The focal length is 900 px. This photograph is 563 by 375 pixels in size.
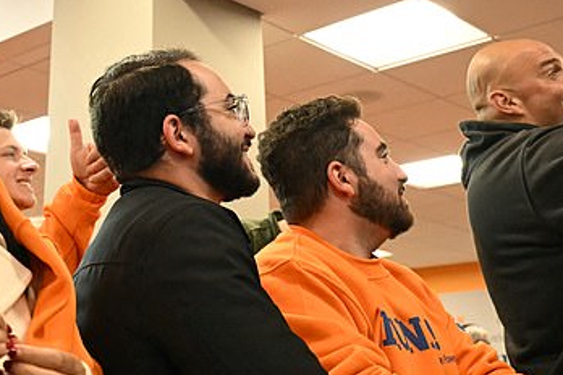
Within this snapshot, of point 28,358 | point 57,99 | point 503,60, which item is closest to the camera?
point 28,358

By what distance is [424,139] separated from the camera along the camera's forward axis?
20.1 feet

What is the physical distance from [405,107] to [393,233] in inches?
145

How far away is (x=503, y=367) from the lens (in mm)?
1643

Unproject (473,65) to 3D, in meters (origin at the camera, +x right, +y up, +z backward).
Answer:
(0.44, 0.28, -2.01)

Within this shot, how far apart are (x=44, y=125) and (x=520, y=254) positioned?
4362 millimetres

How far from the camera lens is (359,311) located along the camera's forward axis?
4.88ft

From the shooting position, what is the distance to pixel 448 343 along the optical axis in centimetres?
168

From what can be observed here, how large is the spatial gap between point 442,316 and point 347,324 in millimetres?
405

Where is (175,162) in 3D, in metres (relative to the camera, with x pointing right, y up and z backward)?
(-0.17, 0.04, -1.46)

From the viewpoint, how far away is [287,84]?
4.92m

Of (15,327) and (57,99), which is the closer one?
(15,327)

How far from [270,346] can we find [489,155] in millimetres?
865

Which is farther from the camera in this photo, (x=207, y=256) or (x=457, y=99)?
(x=457, y=99)

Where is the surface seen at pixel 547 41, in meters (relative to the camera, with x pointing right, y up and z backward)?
(1.30, 0.71, -4.31)

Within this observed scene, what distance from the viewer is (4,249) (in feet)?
3.94

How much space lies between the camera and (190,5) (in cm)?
347

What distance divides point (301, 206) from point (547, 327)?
0.52 m

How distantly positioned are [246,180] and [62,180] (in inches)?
85.0

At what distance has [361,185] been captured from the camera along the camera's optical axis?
180 cm

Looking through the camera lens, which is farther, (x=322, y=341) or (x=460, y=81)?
(x=460, y=81)

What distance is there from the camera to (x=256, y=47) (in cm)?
378

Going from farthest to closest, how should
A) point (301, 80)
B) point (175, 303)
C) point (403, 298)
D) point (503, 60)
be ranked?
point (301, 80) → point (503, 60) → point (403, 298) → point (175, 303)
